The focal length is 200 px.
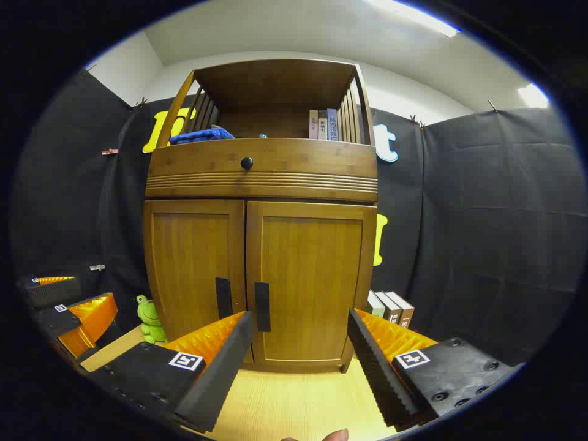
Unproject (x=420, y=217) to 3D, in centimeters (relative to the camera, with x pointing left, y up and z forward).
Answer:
(-76.1, 2.8, 100.5)

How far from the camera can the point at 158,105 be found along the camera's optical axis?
2.577 feet

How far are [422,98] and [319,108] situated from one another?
1118 millimetres

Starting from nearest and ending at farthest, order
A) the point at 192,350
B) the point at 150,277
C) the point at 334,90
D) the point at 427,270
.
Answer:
the point at 192,350 < the point at 150,277 < the point at 334,90 < the point at 427,270

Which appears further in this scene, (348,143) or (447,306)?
(447,306)

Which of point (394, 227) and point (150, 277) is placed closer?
point (150, 277)

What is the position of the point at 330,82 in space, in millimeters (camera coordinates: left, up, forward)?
(-129, 576, 540)

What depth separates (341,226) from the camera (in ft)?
1.282

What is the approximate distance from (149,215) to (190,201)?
0.125m

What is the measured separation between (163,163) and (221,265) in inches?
12.57

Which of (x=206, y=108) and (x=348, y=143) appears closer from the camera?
(x=348, y=143)

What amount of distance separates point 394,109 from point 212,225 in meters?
1.356

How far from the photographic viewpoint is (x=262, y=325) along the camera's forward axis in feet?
1.255

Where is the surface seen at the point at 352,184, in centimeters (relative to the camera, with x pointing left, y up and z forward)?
(-12.2, 8.6, 39.2)

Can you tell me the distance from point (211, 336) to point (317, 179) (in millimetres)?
360

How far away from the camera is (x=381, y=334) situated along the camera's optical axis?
93mm

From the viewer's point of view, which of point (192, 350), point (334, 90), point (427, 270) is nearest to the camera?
point (192, 350)

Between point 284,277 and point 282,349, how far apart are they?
242 millimetres

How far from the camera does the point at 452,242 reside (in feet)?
2.597

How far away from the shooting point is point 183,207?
38.3 cm

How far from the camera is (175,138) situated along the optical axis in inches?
17.49

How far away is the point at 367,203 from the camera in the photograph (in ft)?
1.305

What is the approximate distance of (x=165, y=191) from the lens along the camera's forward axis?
0.388 metres
